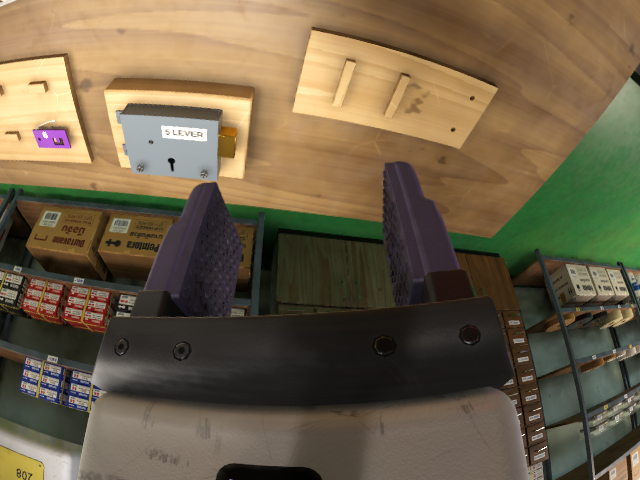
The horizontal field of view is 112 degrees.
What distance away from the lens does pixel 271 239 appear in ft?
6.80

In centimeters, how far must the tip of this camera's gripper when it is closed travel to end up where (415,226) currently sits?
5.3

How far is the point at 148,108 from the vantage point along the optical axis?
295mm

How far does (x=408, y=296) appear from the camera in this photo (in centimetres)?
8.7

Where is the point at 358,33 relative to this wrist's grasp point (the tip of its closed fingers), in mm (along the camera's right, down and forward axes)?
(44, -192, 150)

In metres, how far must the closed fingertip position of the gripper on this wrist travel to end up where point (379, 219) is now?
0.42

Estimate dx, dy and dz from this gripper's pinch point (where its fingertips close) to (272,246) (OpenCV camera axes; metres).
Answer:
(-0.306, 0.055, 2.009)

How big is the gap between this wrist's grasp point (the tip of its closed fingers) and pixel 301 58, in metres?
0.25

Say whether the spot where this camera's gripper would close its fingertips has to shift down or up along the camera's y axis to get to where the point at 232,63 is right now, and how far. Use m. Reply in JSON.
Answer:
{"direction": "up", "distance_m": 0.172}

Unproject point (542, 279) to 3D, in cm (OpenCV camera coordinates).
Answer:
(208.5, 37.0, 257.9)

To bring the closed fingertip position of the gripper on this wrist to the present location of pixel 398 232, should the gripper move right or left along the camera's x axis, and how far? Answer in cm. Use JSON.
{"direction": "right", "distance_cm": 3.0}

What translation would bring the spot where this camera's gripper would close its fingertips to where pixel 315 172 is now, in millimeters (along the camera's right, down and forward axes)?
(0, -79, 312)

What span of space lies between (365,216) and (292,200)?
12.2 centimetres

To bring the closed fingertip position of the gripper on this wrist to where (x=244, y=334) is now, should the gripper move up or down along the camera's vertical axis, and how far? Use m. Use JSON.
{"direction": "down", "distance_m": 0.033}

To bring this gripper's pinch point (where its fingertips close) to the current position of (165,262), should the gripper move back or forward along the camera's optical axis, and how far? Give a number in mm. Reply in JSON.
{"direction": "back", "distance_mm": 38}

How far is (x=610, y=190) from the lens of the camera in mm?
1699

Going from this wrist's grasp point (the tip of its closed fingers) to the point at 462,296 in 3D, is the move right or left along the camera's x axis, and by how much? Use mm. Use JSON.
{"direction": "right", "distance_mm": 39}

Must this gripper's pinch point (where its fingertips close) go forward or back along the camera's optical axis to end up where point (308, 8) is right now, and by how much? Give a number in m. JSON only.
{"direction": "forward", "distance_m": 0.127}

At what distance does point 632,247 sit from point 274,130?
13.097 ft

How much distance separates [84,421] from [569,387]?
11.974 ft
